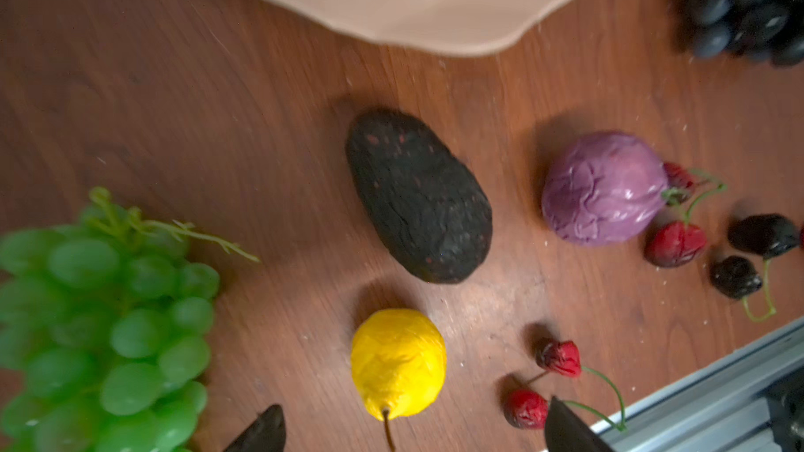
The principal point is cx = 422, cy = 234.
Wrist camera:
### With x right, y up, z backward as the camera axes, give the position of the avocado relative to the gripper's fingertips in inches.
(0.0, 2.8, -1.4)

